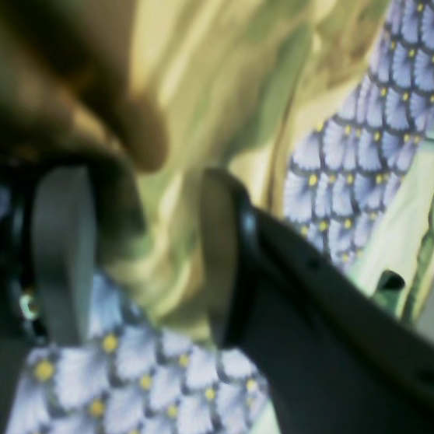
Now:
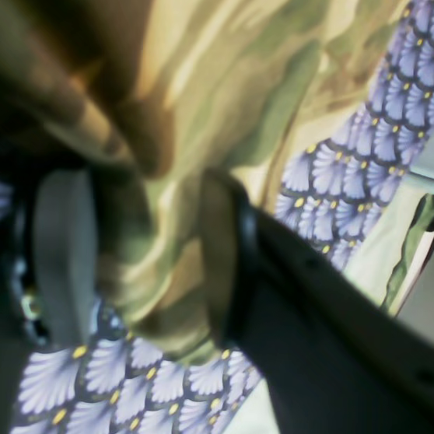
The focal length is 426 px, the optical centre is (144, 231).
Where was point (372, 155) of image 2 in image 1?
[384, 126]
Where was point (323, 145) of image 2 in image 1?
[331, 121]
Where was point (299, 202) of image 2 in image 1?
[312, 180]
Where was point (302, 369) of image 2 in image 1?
on the gripper
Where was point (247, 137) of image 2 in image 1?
[248, 123]
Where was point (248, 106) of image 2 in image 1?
[251, 88]
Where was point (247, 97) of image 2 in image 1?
[250, 80]
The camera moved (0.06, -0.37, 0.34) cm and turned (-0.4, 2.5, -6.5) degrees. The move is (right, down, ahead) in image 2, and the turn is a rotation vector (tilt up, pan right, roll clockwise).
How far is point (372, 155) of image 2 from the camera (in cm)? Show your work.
Same point in image 1: (384, 126)
Lens distortion: small
Without the rotation = (384, 126) rotated by (0.4, -2.5, 6.5) degrees = (371, 152)
Shift in y = 152 - 155 = -3 px, too small to triangulate
Estimated depth: about 28.4 cm
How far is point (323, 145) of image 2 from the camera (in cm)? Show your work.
Same point in image 1: (331, 121)
Lens distortion: small
Without the rotation = (331, 121) rotated by (0.4, -2.5, 6.5) degrees = (321, 140)
Shift in y = 140 - 145 = -5 px, too small to triangulate
Estimated depth: about 23.8 cm
